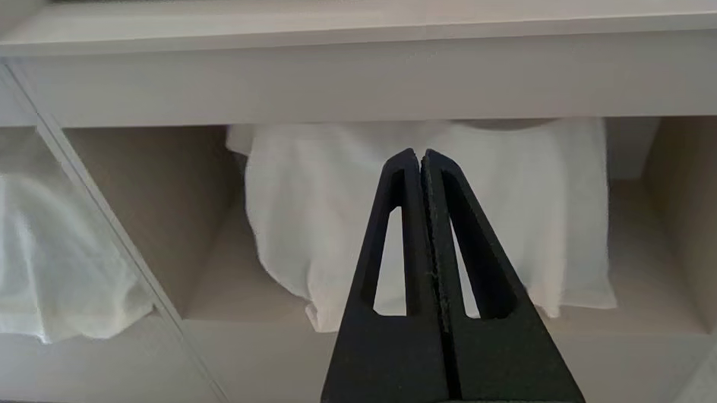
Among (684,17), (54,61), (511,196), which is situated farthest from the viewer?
(511,196)

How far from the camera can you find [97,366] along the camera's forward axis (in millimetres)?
986

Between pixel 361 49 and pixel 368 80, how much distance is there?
0.033 metres

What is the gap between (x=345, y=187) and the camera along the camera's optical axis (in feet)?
2.278

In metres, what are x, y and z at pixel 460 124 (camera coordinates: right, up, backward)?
(0.127, 0.098, -0.615)

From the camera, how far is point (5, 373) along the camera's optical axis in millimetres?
1056

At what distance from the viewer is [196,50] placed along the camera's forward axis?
1.508 feet

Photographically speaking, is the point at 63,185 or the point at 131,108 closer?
the point at 131,108

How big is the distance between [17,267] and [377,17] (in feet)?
2.522

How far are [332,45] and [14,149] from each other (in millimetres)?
673

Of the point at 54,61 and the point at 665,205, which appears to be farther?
the point at 665,205

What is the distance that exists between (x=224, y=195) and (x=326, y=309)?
0.342m

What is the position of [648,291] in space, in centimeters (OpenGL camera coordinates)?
(45.9, -14.2, -76.5)

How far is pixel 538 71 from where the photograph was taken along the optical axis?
1.435ft

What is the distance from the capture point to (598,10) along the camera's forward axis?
40.2cm

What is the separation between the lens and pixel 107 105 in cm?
52.5

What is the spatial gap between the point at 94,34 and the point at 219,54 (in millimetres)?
122

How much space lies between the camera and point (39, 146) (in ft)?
2.685

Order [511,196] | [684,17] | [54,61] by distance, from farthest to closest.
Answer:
[511,196]
[54,61]
[684,17]

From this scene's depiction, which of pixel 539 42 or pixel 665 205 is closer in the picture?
pixel 539 42

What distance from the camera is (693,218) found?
74.2 cm

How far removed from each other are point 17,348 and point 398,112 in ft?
2.992

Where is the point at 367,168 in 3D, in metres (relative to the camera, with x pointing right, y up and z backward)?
(0.011, 0.045, -0.668)
